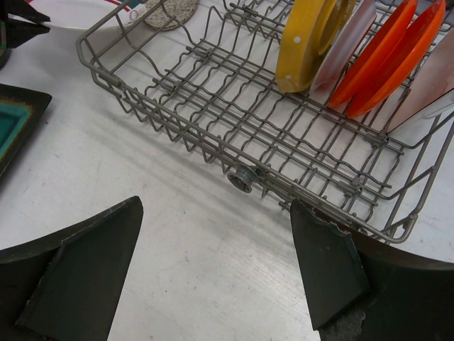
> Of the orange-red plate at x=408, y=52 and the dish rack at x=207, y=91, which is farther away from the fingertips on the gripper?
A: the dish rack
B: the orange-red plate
A
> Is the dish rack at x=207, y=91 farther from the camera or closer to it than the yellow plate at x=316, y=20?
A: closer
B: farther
B
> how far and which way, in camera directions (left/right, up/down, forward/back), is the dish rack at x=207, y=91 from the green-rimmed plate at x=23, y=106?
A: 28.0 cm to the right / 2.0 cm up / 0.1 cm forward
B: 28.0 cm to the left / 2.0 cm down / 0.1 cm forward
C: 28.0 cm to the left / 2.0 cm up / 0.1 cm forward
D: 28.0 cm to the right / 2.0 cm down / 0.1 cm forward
A
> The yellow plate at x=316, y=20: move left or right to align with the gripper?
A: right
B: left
B
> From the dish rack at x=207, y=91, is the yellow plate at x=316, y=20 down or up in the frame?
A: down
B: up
B
